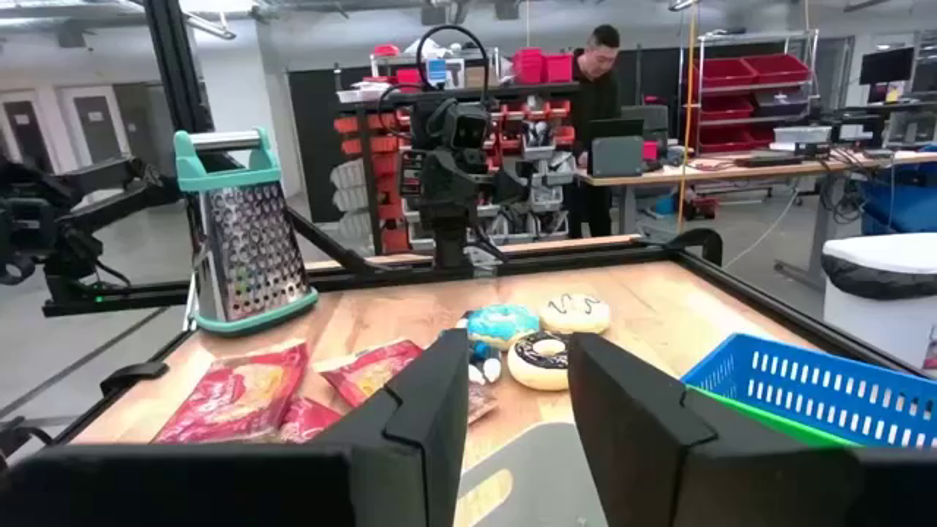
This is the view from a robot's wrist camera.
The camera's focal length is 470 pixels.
Prompt: Does the blue basket at (867, 403) lie on the left-hand or right-hand side of the gripper? Tell me briefly.
Response: Right, that's it.

Prompt: Per the end effector's camera, does it need to go up or down to point at the blue basket at (867, 403)? Tell me briefly.
Response: Go down.

